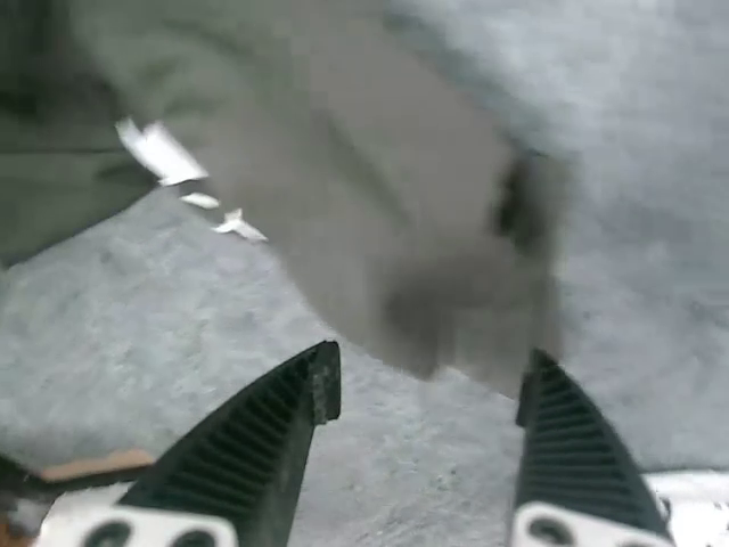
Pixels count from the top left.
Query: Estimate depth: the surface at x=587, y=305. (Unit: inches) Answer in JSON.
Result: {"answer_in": 8.8}
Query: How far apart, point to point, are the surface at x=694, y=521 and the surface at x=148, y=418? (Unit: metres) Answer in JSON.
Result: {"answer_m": 0.262}
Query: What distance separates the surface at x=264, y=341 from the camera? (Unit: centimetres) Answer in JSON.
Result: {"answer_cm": 23.2}
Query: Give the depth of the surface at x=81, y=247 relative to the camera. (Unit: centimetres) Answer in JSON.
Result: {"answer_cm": 21.4}
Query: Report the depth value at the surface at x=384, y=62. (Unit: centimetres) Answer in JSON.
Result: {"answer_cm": 18.2}
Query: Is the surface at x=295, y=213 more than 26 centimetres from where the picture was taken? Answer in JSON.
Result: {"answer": false}
